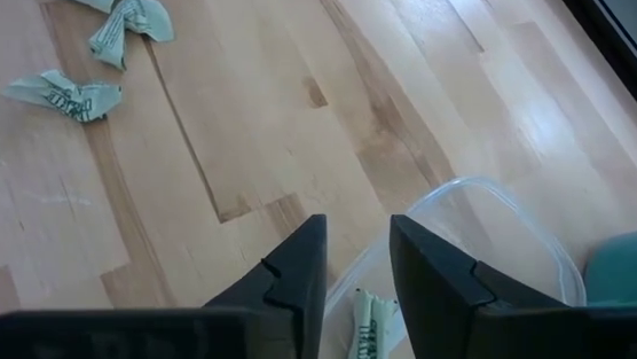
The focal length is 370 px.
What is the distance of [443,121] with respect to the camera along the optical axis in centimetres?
25.1

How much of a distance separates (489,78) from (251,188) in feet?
0.650

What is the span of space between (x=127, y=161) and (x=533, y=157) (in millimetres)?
259

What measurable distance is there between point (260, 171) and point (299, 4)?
0.415 ft

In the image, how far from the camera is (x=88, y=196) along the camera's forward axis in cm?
18.2

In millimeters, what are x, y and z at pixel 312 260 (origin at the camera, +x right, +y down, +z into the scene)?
(-1, 17, 77)

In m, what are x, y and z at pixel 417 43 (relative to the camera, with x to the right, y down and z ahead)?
(0.073, -0.100, 0.269)

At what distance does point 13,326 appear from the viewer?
3.7 cm

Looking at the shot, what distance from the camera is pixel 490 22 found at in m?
0.298

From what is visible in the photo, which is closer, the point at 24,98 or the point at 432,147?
the point at 24,98

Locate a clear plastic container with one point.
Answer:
[505, 225]

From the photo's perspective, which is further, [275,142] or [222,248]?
[275,142]

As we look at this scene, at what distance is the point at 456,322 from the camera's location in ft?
0.224

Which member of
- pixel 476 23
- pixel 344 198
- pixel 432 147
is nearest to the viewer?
pixel 344 198

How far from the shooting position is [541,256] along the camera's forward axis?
23.3 cm

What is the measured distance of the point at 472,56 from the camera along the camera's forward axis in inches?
10.99

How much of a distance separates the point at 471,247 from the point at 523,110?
12.1 centimetres

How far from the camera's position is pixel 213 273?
18.4 cm
